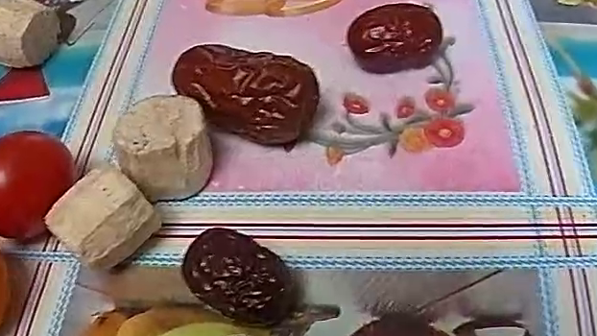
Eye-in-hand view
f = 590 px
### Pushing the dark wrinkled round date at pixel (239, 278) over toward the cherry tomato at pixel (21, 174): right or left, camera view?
Left

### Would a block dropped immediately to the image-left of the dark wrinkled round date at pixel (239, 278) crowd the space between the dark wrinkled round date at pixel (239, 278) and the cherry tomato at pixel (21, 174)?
Yes

